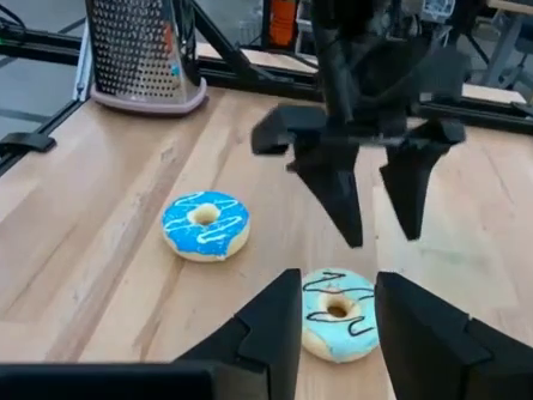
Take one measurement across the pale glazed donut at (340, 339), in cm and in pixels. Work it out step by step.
Actual span: about 7.7 cm
Edge pixels: (340, 270), (340, 362)
Apparent span = 362 - 270 = 92 px
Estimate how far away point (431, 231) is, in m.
0.43
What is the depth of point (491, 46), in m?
2.86
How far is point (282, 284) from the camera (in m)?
0.09
